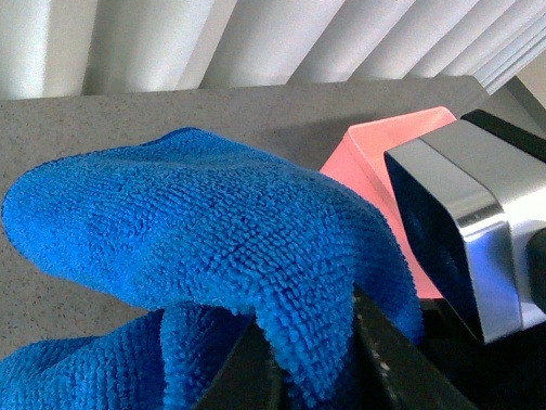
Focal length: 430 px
* **camera-to-point (116, 269) distance:** 0.103 metres.
* **point (73, 142) range from camera:** 0.448 metres.
* **d(point (16, 64), point (116, 269)):** 0.415 metres.
* **more remote of point (18, 110) and point (427, 72):** Point (427, 72).
* **distant one of point (16, 64), point (212, 183):** Point (16, 64).
* **point (212, 183) distance from point (427, 72):** 0.893 metres.
